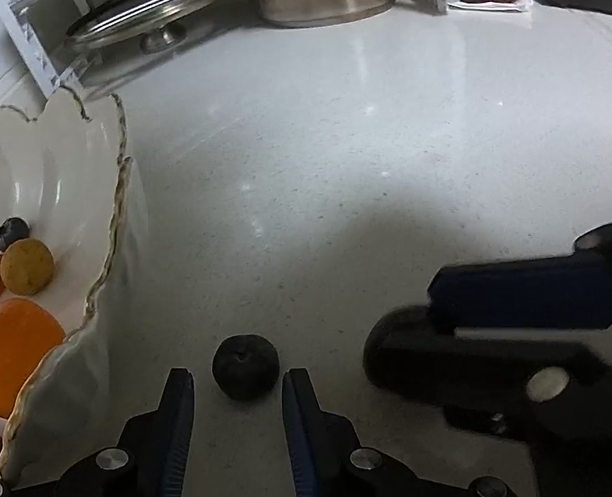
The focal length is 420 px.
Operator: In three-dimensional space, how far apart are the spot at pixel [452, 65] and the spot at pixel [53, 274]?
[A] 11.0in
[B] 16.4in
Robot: [A]
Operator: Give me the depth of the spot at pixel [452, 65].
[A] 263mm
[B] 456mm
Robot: [A]
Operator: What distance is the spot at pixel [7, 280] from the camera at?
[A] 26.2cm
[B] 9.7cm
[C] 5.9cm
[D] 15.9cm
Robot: [D]
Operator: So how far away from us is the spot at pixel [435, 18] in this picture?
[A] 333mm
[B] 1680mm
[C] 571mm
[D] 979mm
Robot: [A]
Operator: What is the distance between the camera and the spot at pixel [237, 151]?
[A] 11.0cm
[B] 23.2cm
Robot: [B]
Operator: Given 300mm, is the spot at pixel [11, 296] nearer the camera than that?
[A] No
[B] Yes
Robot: [B]
